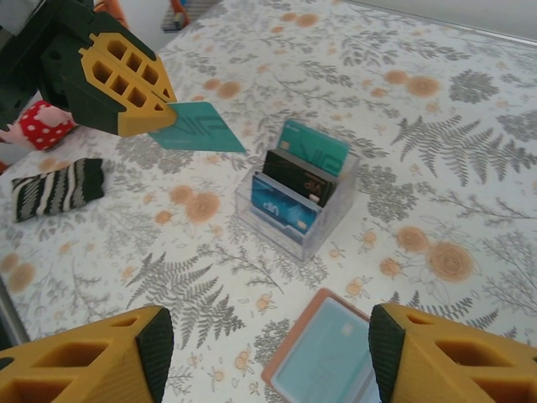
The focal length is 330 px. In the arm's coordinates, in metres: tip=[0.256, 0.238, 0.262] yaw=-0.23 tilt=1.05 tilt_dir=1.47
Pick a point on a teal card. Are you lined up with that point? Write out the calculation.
Teal card: at (197, 130)
Going straight down, the gripper lands at: (335, 384)
Gap right in the image ≈ -0.068 m
Gap up in the image ≈ 0.149 m
Image right, in the arm's axes = (cos(yaw), sin(yaw)) = (cos(-0.23), sin(-0.23)) = (0.974, -0.228)
Image up, in the arm's axes = (-sin(yaw), cos(yaw)) = (0.228, 0.974)
Move = gap right * image right + gap up * image up = -0.068 * (0.974, -0.228) + 0.149 * (0.228, 0.974) = (-0.032, 0.161) m
New position = tip + move = (0.256, 0.238) + (-0.032, 0.161) = (0.224, 0.399) m
Length of the move = sqrt((-0.032)^2 + 0.161^2) = 0.164 m
Lined up (within 0.02 m)? 0.164 >= 0.02, so no
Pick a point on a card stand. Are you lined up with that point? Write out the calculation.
Card stand: at (325, 225)
Going straight down, the gripper lands at: (335, 384)
Gap right in the image ≈ 0.008 m (measured parallel to the ground, though from here the point appears left of the landing spot)
Gap up in the image ≈ 0.148 m
Image right, in the arm's axes = (cos(yaw), sin(yaw)) = (cos(-0.23), sin(-0.23)) = (0.974, -0.228)
Image up, in the arm's axes = (-sin(yaw), cos(yaw)) = (0.228, 0.974)
Move = gap right * image right + gap up * image up = 0.008 * (0.974, -0.228) + 0.148 * (0.228, 0.974) = (0.042, 0.142) m
New position = tip + move = (0.256, 0.238) + (0.042, 0.142) = (0.298, 0.380) m
Length of the move = sqrt(0.042^2 + 0.142^2) = 0.148 m
Lined up (within 0.02 m)? 0.148 >= 0.02, so no
